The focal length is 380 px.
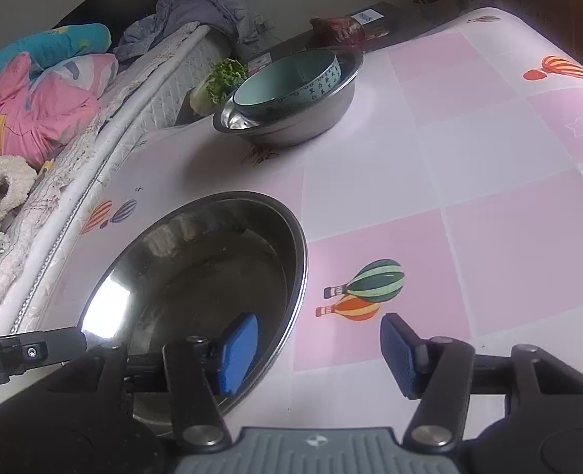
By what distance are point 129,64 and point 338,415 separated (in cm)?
147.5

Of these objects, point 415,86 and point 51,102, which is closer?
point 415,86

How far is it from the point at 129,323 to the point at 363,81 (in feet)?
1.144

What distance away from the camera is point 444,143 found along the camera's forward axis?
282 mm

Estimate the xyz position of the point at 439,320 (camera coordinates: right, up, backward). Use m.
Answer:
(0.077, -0.044, -0.190)

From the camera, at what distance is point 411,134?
0.307 meters

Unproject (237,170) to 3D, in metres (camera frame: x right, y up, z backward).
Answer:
(-0.056, 0.069, -0.396)

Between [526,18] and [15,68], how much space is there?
1.322m

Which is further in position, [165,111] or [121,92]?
[165,111]

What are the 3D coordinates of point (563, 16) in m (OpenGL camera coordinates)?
(0.638, 0.526, -0.641)

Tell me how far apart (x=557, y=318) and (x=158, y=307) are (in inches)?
10.85

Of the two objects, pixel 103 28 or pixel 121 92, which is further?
pixel 103 28

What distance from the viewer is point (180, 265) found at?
1.024 ft

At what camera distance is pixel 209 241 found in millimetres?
304

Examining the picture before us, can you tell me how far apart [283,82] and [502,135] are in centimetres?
24.2

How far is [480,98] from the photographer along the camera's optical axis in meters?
0.299

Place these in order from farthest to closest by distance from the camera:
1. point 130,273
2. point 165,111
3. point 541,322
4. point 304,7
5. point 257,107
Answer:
point 304,7, point 165,111, point 257,107, point 130,273, point 541,322

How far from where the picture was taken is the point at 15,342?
0.521 ft

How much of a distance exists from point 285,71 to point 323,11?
1.516 metres

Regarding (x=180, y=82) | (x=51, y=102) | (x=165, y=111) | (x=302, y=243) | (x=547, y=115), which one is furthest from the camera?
(x=180, y=82)

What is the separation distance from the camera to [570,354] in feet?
0.462

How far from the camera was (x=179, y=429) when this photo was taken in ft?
0.192

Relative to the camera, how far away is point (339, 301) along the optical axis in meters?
0.228
